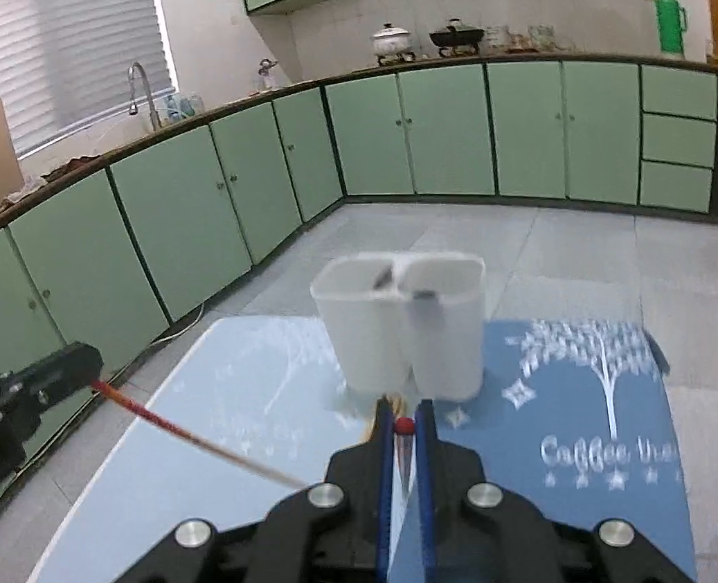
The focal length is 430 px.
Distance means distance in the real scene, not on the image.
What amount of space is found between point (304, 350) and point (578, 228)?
64.46 inches

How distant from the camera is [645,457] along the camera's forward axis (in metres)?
0.275

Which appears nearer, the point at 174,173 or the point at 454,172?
the point at 174,173

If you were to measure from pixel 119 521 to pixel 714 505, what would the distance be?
1048 millimetres

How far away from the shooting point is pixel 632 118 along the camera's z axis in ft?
4.915

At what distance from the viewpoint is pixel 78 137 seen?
1.588 metres

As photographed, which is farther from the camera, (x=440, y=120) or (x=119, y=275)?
(x=440, y=120)

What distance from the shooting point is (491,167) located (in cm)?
201.5

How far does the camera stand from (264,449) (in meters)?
0.390

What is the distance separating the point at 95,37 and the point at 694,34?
10.147 feet

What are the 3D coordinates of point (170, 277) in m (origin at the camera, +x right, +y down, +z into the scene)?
(-0.756, -0.062, 1.584)

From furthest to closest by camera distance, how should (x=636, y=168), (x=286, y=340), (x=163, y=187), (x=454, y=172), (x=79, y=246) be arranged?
(x=454, y=172) → (x=636, y=168) → (x=163, y=187) → (x=79, y=246) → (x=286, y=340)

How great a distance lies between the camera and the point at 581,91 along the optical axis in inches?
61.69

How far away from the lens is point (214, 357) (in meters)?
0.539

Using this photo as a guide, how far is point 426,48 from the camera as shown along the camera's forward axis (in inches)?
90.81

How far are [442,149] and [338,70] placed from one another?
114.0 centimetres

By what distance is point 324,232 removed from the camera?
2.252 m

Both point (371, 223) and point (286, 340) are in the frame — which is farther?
point (371, 223)

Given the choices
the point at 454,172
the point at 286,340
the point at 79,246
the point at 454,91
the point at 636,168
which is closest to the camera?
the point at 286,340

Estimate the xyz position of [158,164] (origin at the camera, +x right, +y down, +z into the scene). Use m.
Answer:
(-0.780, -0.489, 1.456)

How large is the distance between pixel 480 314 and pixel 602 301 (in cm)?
115.0

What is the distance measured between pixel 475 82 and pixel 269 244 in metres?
1.265

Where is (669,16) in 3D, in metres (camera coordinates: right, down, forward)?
(1.300, -1.241, 1.176)
